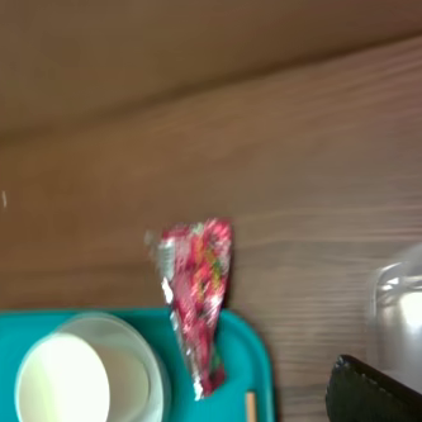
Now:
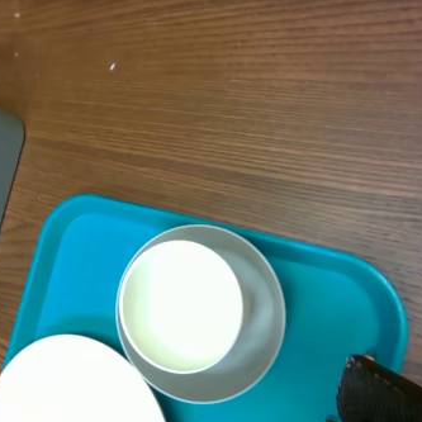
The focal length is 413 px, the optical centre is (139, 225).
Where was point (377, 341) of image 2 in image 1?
[252, 375]
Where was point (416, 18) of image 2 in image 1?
[212, 111]
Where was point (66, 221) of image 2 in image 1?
out of view
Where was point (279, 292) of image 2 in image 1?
[152, 357]
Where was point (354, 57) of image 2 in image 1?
[178, 149]
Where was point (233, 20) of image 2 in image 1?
[87, 142]
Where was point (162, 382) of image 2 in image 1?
out of view
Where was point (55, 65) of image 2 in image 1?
out of view
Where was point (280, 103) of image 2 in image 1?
[135, 197]
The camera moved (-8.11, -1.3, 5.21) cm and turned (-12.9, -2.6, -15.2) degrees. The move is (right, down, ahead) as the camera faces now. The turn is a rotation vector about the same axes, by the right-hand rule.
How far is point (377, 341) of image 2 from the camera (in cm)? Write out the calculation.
In image 1: (252, 375)
Lens distortion: small
Without the rotation = (252, 375) rotated by (12.9, 2.6, 15.2) degrees = (235, 303)
Disparity in x = 235 - 377 = -142 px
Pixels from centre = 235 - 139 = 96 px
Depth = (focal length * move right - pixels from centre * move ahead) / disparity = (413 * (-8.11) - 96 * 5.21) / (-142) = (-3349.43 - 500.16) / (-142) = -3849.59 / (-142) = 27.1 cm
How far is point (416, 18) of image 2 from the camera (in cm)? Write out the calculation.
In image 1: (212, 111)
Lens distortion: small
Without the rotation = (212, 111) rotated by (12.9, 2.6, 15.2) degrees = (282, 31)
Disparity in x = 282 - 416 = -134 px
Pixels from centre = 282 - 139 = 143 px
Depth = (focal length * move right - pixels from centre * move ahead) / disparity = (413 * (-8.11) - 143 * 5.21) / (-134) = (-3349.43 - 745.03) / (-134) = -4094.46 / (-134) = 30.6 cm
